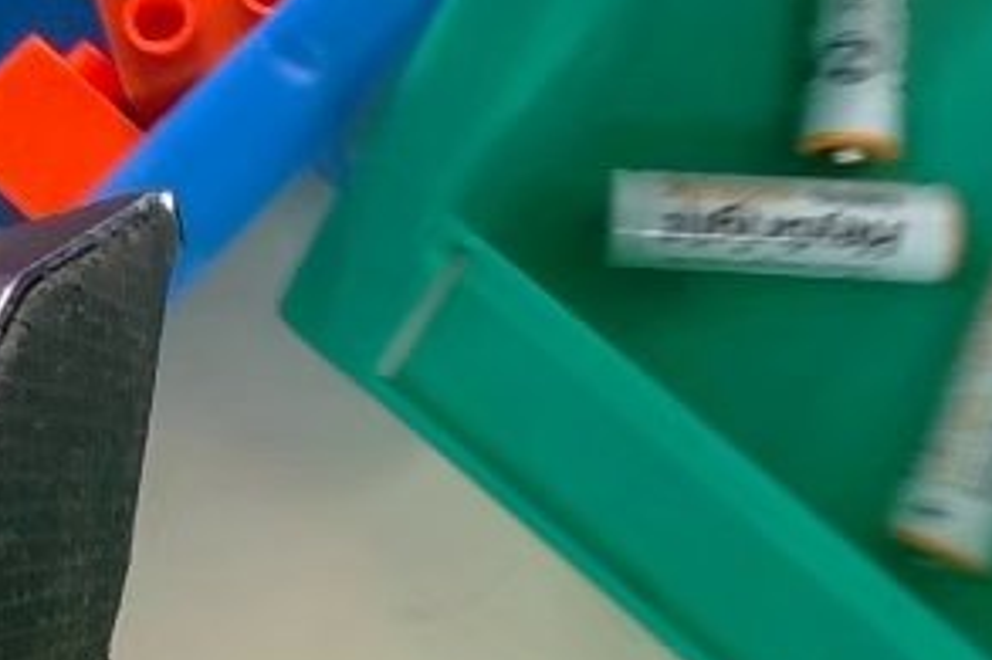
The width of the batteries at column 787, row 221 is 1.4 centimeters.
